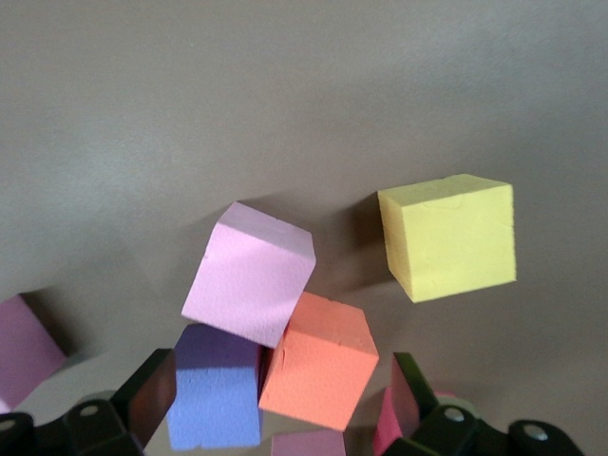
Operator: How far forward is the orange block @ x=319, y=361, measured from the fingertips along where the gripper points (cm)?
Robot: It's 6.0cm.
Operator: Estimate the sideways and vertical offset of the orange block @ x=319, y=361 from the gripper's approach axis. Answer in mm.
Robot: It's 18mm to the right and 23mm down.
